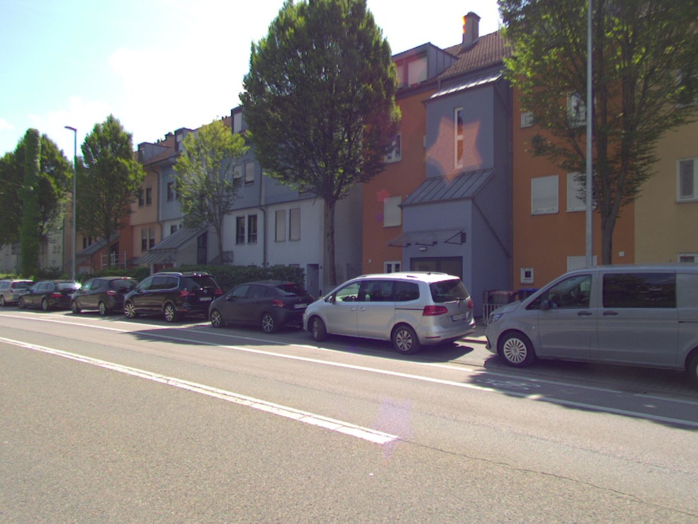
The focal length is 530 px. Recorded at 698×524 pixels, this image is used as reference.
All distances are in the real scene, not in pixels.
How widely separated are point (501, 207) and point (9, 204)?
35712 mm

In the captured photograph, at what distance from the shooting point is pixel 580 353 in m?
9.05

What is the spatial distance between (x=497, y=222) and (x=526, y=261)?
164 cm

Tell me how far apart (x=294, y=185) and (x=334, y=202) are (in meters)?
2.02

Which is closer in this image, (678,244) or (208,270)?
(678,244)

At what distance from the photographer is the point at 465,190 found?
1761 cm

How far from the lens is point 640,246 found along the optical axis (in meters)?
15.7

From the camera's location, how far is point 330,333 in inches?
517

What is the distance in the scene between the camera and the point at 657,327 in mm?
8130

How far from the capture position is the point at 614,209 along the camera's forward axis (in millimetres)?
13684

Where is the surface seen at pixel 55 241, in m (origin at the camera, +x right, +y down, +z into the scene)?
(-26.85, -1.82, 48.91)

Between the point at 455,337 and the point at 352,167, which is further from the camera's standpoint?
the point at 352,167

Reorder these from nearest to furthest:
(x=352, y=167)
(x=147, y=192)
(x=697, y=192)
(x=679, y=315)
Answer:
(x=679, y=315)
(x=697, y=192)
(x=352, y=167)
(x=147, y=192)

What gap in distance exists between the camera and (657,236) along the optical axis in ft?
50.7

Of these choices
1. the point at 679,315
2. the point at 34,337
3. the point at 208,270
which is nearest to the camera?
the point at 679,315

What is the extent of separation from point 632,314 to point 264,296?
392 inches

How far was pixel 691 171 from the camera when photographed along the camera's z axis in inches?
589

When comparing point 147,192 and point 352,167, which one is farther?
point 147,192

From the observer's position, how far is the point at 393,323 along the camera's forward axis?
38.3 ft

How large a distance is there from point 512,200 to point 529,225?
1081 mm

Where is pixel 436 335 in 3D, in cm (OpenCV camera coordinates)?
(185, 150, 1109)

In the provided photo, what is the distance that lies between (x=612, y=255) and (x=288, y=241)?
626 inches

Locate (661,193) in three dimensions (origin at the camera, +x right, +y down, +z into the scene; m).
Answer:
(9.26, -1.97, 15.37)
